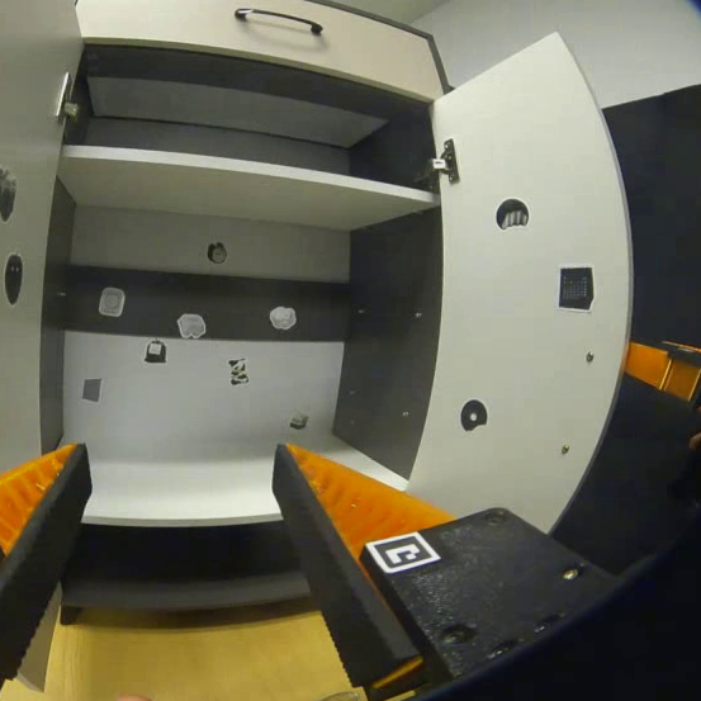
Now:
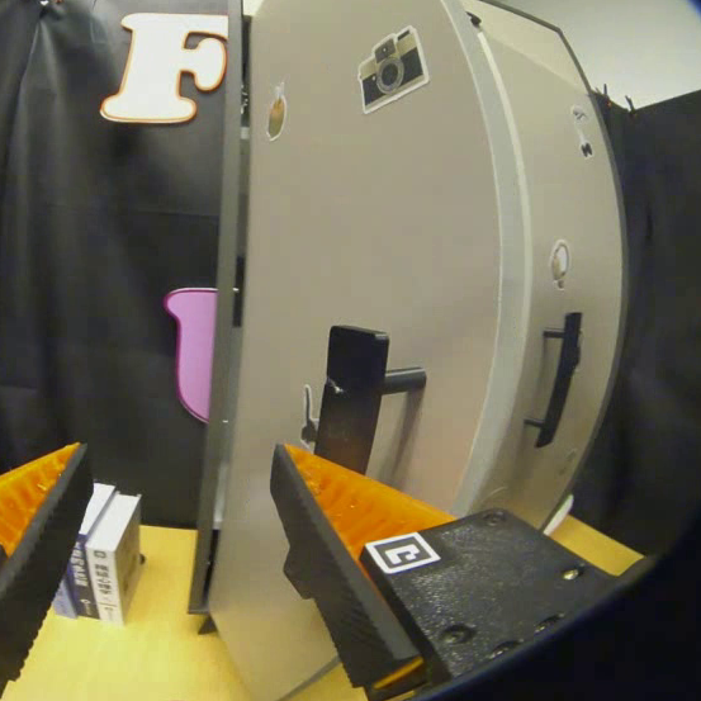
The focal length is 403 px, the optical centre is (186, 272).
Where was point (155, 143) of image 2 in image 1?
hidden
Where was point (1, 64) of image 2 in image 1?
out of view
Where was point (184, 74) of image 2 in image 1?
hidden
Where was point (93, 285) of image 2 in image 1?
out of view
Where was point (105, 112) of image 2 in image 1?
out of view
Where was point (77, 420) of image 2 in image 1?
out of view
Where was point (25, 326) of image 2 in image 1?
out of view
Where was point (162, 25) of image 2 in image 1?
hidden
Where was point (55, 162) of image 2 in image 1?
out of view
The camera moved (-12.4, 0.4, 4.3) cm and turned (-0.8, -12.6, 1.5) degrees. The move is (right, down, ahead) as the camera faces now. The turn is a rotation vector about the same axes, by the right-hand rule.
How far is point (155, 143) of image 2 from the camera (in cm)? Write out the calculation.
Match in image 1: hidden, so can't triangulate
Depth by eye ≈ 68.9 cm
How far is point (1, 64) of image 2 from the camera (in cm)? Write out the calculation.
Match in image 1: out of view, so can't triangulate
Depth by eye ≈ 60.0 cm
